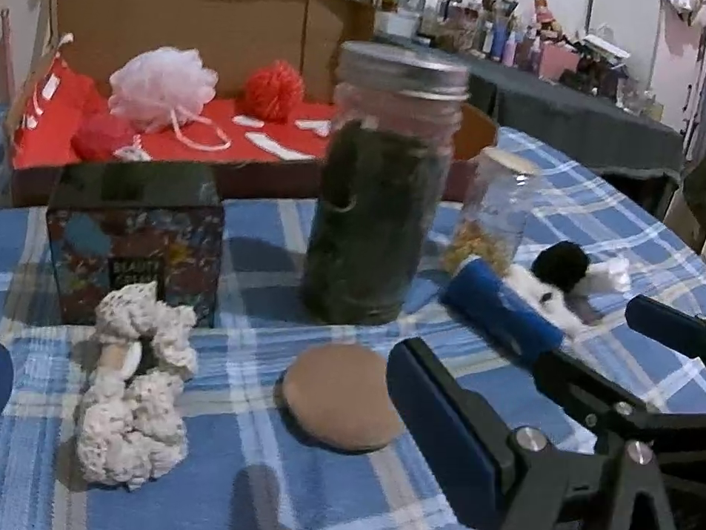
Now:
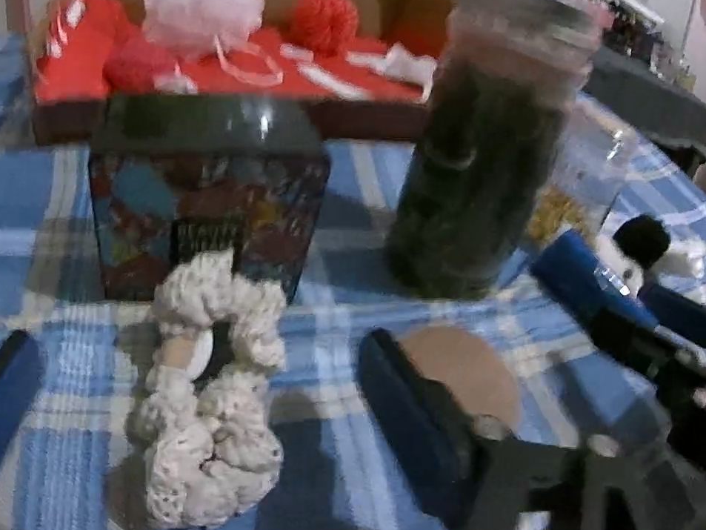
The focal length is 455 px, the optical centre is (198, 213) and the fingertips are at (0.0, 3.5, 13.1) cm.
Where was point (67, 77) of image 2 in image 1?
[39, 147]
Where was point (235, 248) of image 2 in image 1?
[159, 281]
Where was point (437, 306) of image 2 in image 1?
[338, 329]
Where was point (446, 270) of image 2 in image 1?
[347, 299]
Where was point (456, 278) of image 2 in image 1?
[357, 306]
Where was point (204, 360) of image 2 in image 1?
[134, 365]
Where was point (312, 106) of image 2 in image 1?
[236, 167]
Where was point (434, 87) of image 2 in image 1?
[327, 146]
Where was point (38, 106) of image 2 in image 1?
[15, 172]
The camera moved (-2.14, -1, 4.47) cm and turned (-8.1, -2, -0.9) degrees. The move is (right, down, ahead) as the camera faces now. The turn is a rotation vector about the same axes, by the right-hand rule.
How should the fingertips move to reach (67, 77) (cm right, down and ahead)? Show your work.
In image 1: (39, 147)
Lens distortion: too large to triangulate
Depth ≈ 25.8 cm
Right of the camera ≈ -7.9 cm
Down from the camera ≈ -8.2 cm
Offset = (right, down, depth) − fingertips = (-7.9, -8.2, 25.8) − (0.0, 3.5, 13.1) = (-7.9, -11.7, 12.7) cm
Is that point where the fingertips would close? no
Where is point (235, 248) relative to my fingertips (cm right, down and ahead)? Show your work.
In image 1: (159, 281)
Lens distortion: small
Without the rotation = (159, 281) rotated by (8.1, 2, 0.9) degrees = (175, 216)
Shift in x = 175 − 235 = -60 px
Pixels from centre = 175 − 198 = -23 px
Depth = (focal length × move right − pixels from centre × move ahead) ÷ shift = (455 × (-2.14) − (-23) × 4.47) ÷ (-60) = (-973.7 − (-102.81)) ÷ (-60) = -870.89 ÷ (-60) = 14.5 cm
Right of the camera = (x − centre x) × depth ÷ focal length = (235 − 198) × 14.5 ÷ 455 = 1.2 cm
Down from the camera = (y − centre y) × depth ÷ focal length = (248 − 213) × 14.5 ÷ 455 = 1.1 cm
Offset = (right, down, depth) − fingertips = (1.2, 1.1, 14.5) − (0.0, 3.5, 13.1) = (1.2, -2.4, 1.4) cm
Is that point where the fingertips would close? no
